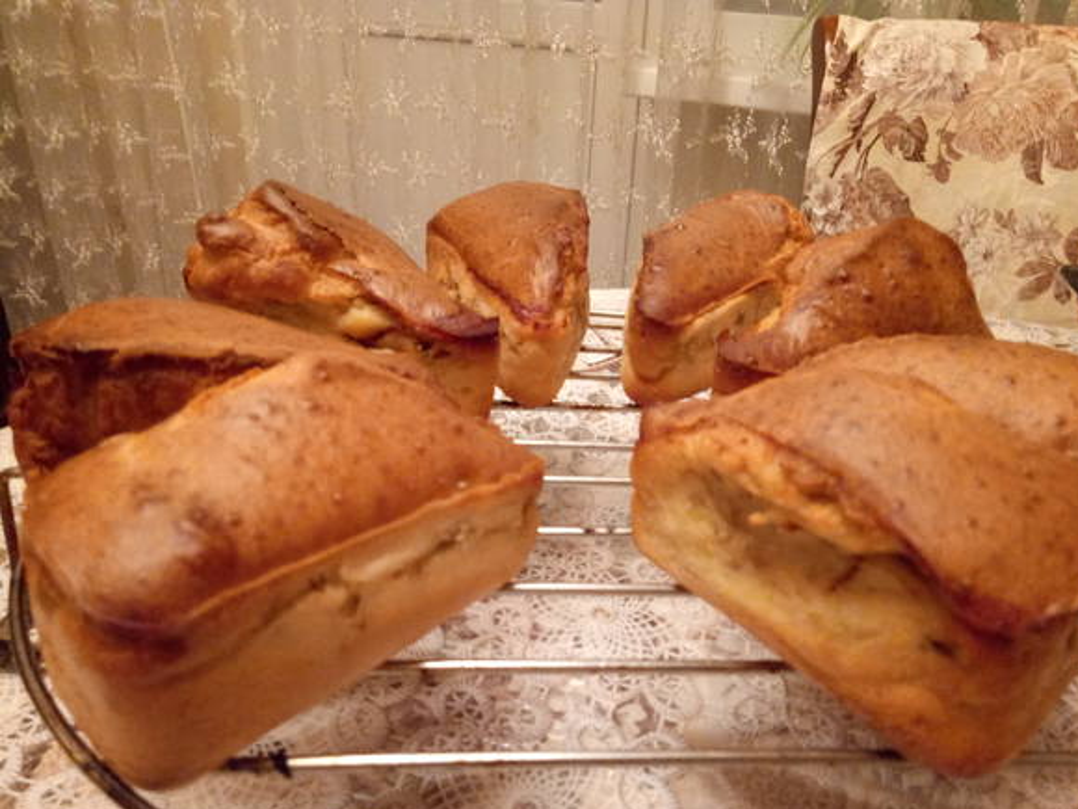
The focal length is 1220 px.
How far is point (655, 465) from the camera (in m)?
0.25
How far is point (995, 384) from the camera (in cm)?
25.8
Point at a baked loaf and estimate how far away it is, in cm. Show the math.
Position in the image: (261, 555)
Opposite edges: (45, 659), (506, 439)
Size in pixels = sqrt((506 - 45)**2 + (659 - 439)**2) = 511 px
True size ~ 9.0 cm
Distance from the camera = focal length * true size / size in pixels = 1220 * 9.0 / 511 = 21.5 cm
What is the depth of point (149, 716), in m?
0.21
